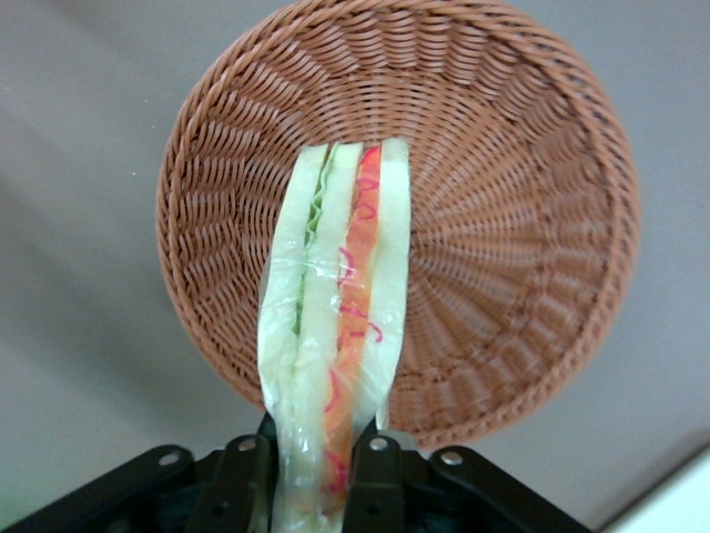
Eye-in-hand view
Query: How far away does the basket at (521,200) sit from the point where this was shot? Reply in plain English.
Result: The image puts the basket at (521,200) at a depth of 29 centimeters.
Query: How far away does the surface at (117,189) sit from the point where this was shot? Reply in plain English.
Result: The image puts the surface at (117,189) at a depth of 32 centimeters.
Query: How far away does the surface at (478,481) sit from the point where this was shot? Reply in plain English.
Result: The image puts the surface at (478,481) at a depth of 10 centimeters.
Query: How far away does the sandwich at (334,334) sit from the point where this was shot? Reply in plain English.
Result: The image puts the sandwich at (334,334) at a depth of 14 centimeters.
